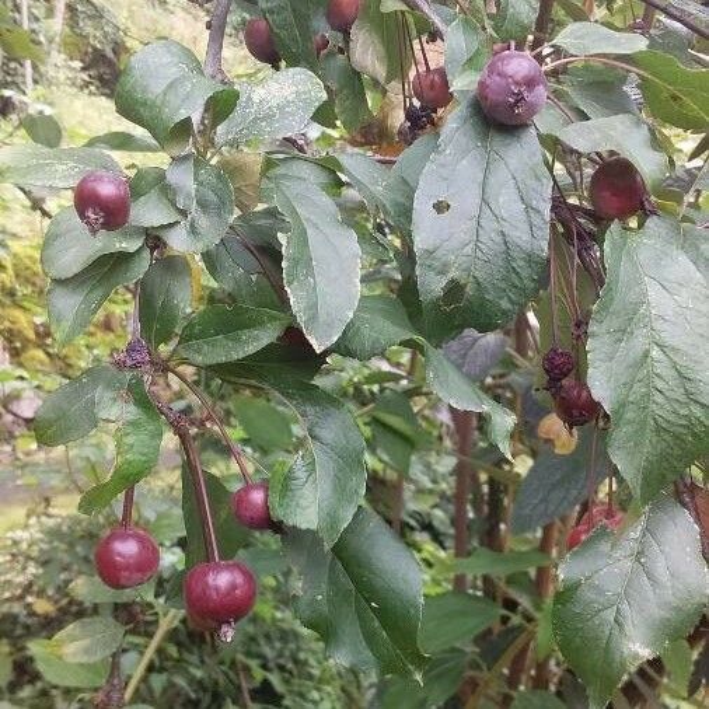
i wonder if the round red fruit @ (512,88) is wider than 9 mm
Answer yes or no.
yes
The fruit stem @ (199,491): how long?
49 mm
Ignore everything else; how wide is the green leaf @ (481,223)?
44 mm
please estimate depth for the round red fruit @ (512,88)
439 mm
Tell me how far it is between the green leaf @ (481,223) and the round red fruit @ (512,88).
44 mm
